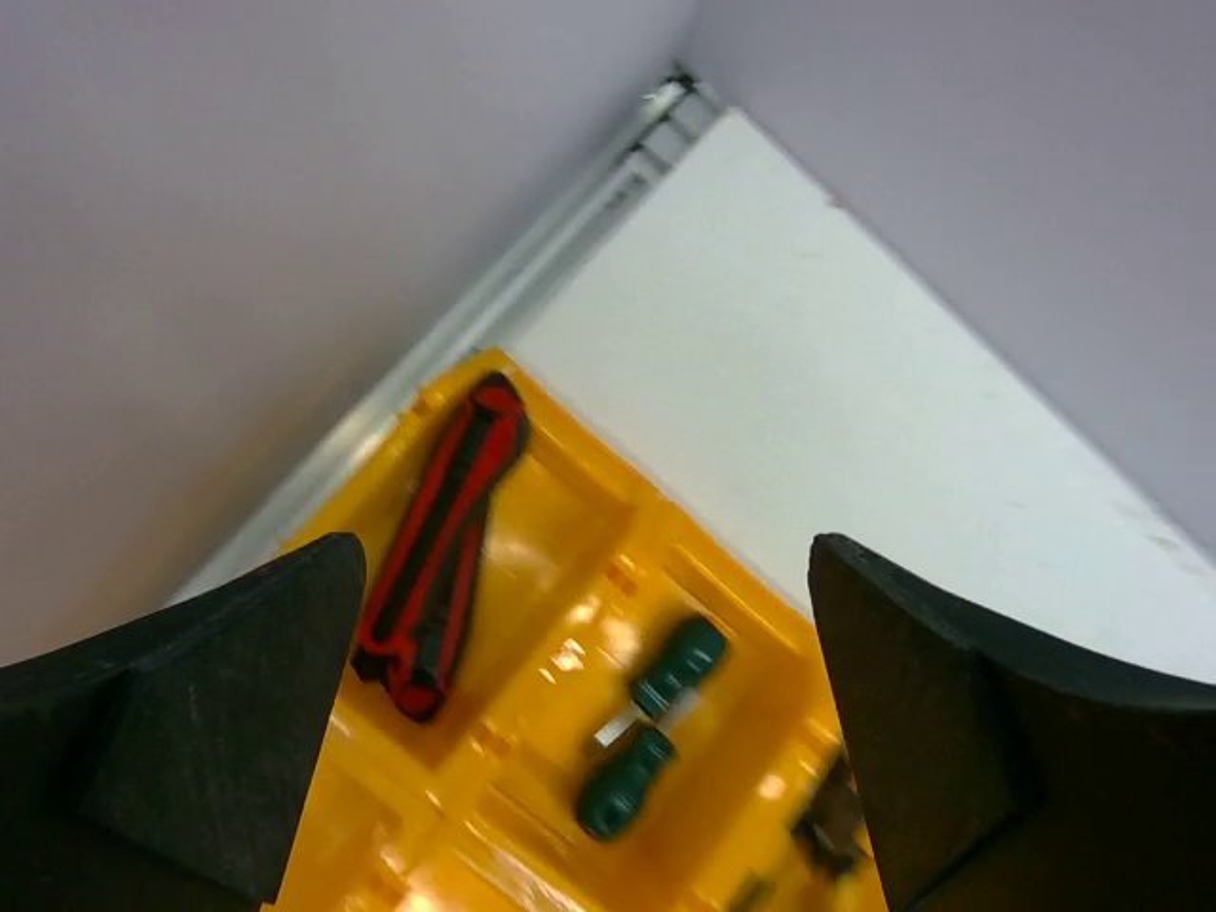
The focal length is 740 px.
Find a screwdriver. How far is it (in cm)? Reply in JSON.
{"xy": [694, 650], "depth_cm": 38.5}
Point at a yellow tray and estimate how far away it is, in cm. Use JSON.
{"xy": [449, 812], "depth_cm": 30.5}
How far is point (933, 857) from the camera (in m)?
0.093
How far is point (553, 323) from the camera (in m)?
0.429
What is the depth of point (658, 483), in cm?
42.9
